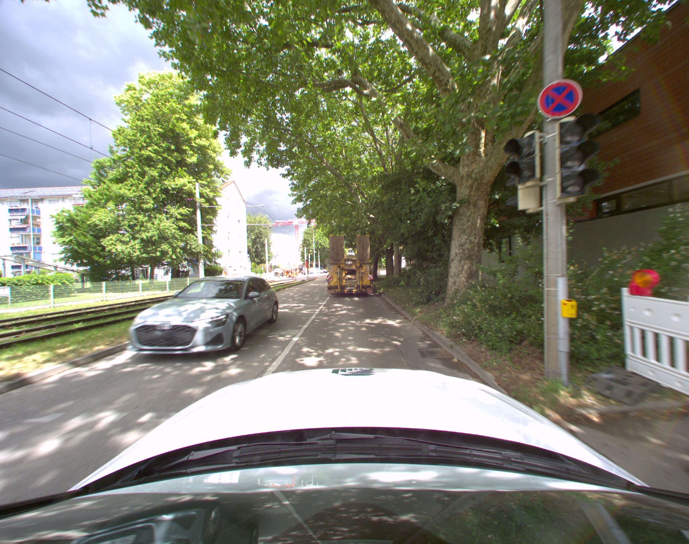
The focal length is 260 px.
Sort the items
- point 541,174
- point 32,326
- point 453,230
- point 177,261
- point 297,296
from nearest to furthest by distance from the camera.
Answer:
point 541,174, point 453,230, point 32,326, point 297,296, point 177,261

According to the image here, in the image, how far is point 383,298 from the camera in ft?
44.3

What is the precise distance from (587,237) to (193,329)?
44.4 feet

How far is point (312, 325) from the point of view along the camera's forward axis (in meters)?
7.17

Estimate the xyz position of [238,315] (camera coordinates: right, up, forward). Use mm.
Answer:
(-2226, -897, 5173)

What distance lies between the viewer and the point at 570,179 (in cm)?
287

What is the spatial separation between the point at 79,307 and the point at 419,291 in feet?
51.9

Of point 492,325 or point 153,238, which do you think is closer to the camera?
point 492,325

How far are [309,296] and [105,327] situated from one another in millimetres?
8714

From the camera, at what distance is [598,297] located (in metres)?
3.77

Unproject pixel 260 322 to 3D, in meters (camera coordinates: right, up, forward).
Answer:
(-2.18, -1.27, 6.31)

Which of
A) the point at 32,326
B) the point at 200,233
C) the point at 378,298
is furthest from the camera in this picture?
the point at 200,233

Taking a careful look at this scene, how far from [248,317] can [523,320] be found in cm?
518

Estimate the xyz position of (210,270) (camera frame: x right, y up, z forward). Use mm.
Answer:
(-17426, -48, 32408)

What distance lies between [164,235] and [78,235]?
16.6ft

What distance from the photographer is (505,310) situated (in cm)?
468

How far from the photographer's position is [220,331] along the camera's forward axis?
4.85 meters

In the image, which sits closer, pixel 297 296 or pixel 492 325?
pixel 492 325

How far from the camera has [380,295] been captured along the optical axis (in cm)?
1516

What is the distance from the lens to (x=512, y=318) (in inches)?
169

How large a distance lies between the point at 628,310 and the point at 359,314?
6514 millimetres

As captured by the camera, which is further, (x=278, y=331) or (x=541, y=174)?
(x=278, y=331)

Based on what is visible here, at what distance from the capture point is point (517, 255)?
14393 millimetres
